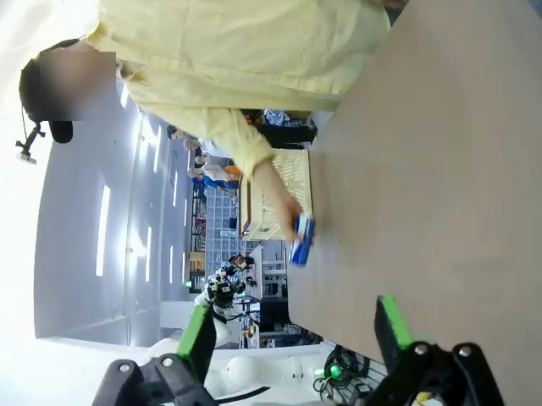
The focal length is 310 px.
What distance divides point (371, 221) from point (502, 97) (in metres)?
0.44

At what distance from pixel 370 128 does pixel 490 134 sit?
0.39m

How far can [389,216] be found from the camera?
58.4 centimetres

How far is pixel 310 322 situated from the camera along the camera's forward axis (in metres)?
1.10

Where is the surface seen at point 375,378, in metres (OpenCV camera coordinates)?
(0.301, 0.447, 0.711)

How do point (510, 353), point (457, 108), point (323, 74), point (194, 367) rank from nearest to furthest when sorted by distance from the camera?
point (194, 367) < point (510, 353) < point (457, 108) < point (323, 74)

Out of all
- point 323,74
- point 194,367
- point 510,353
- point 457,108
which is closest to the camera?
point 194,367

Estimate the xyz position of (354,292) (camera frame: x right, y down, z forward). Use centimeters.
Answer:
(23.2, 20.4, 75.0)

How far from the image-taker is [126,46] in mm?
571

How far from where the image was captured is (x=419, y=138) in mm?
466

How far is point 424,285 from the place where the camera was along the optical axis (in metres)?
0.45

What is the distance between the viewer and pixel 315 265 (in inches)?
41.65

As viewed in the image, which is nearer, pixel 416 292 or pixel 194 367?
pixel 194 367

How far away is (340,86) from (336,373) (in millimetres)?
849

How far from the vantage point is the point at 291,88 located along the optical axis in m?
0.67

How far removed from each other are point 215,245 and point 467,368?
521.1 centimetres

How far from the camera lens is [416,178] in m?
0.48

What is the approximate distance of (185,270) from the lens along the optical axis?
16.847 feet

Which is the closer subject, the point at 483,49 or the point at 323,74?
the point at 483,49

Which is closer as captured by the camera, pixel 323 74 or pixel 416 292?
pixel 416 292

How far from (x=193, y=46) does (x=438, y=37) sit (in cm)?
47.4

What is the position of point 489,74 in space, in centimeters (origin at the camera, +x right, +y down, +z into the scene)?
(27.6, -16.9, 27.8)

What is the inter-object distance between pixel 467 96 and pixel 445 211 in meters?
0.17
